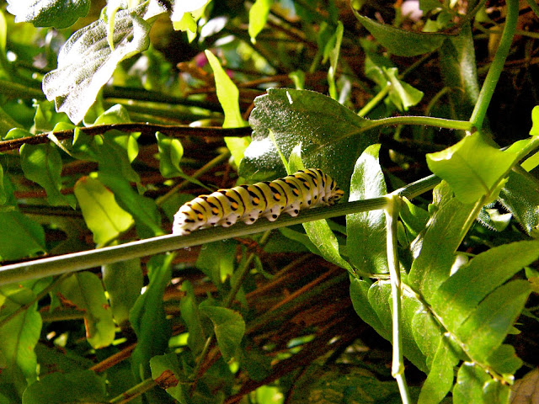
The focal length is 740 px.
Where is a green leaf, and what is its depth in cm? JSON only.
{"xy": [306, 129], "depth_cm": 20.1}
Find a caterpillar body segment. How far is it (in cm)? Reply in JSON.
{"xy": [258, 202], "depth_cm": 17.8}
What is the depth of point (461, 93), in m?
0.22
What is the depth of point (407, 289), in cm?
16.8
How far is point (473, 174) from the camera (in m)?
0.15
